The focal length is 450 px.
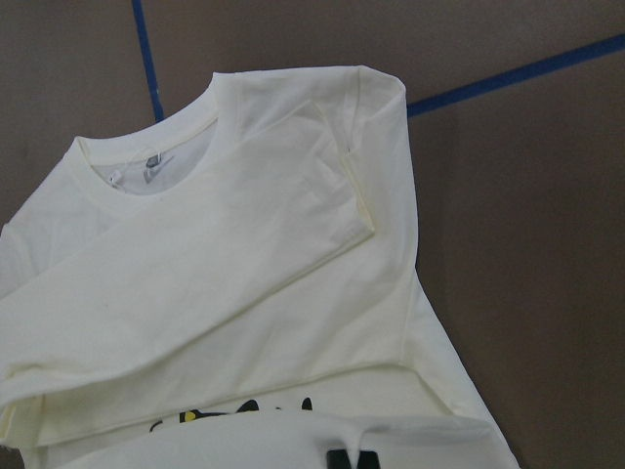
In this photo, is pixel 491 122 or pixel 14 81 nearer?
pixel 491 122

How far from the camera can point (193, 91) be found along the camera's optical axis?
16.11 inches

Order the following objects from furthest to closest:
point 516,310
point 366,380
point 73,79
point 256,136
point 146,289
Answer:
1. point 73,79
2. point 146,289
3. point 256,136
4. point 366,380
5. point 516,310

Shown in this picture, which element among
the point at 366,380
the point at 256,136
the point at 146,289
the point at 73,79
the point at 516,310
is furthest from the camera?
the point at 73,79

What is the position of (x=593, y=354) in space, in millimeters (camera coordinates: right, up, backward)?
(185, -80, -298)

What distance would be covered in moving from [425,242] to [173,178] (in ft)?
0.75

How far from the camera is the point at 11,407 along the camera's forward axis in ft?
1.42

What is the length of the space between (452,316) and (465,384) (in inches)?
1.92

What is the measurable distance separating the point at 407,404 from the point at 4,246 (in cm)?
43.9

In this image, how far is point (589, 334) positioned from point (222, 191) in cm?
29.7

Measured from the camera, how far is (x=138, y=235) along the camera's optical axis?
0.42 metres

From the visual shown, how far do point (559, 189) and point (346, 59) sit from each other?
187 millimetres

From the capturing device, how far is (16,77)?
1.597 feet

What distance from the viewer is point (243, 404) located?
384 millimetres

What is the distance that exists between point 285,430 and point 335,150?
0.22 metres

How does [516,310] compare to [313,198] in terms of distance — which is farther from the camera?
[313,198]

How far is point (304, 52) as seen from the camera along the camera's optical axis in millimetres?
374

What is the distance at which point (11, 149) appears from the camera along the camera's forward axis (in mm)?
486

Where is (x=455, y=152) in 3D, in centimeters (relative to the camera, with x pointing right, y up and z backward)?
(10.4, 5.9, -33.1)

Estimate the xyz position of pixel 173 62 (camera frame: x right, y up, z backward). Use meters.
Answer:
(-0.130, 0.158, -0.418)

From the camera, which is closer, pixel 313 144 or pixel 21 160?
pixel 313 144

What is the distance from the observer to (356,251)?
0.35 metres

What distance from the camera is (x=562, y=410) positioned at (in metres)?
0.30
